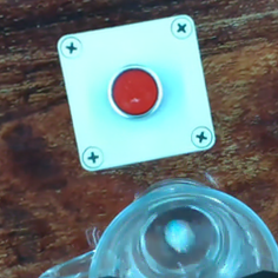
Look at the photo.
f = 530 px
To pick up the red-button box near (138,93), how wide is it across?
2.4 cm.
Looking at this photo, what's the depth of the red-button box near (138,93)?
27.4 cm.
